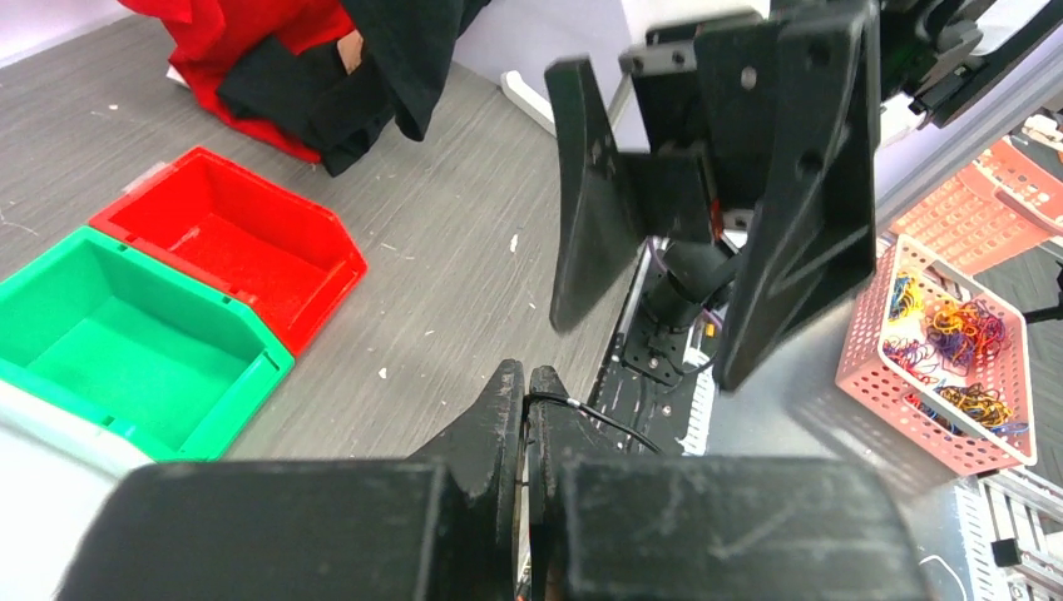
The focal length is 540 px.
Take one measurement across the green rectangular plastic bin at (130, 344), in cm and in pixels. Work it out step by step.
True span ≈ 12.5 cm
Edge pixels: (94, 423), (175, 270)
Span in the image = √((175 - 94)² + (423 - 270)²) = 173 px
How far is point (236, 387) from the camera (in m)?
0.41
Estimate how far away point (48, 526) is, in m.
0.37
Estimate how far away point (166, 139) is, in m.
0.58
